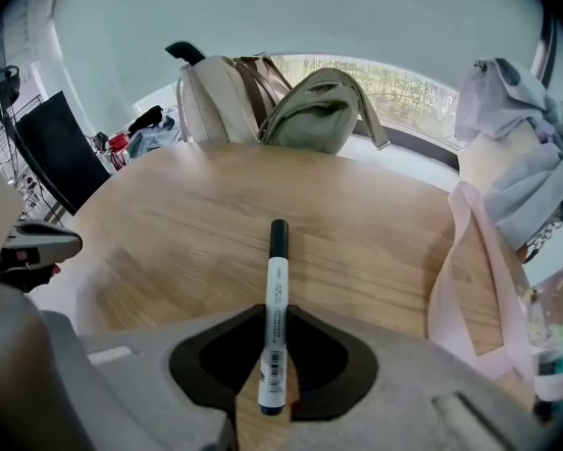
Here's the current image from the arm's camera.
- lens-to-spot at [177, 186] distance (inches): 8.2
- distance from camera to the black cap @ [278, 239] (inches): 5.1
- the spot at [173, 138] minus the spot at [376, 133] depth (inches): 7.8
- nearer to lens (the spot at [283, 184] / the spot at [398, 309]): spot at [398, 309]
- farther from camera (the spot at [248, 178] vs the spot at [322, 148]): spot at [322, 148]
